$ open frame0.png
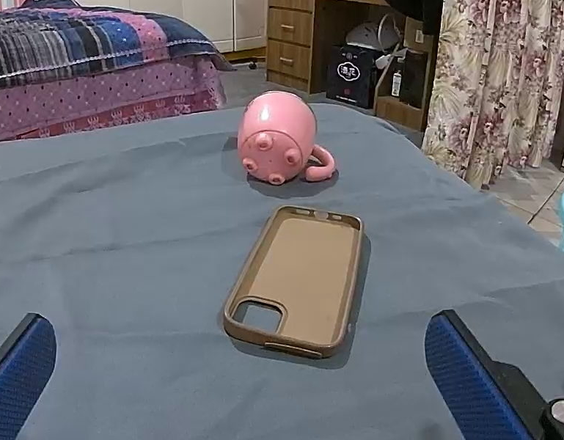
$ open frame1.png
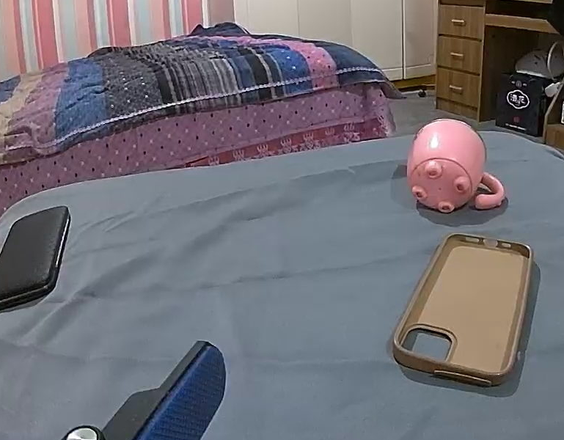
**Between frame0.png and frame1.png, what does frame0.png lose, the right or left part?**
left

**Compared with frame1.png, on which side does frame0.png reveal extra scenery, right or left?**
right

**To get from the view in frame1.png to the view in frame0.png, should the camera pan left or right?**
right

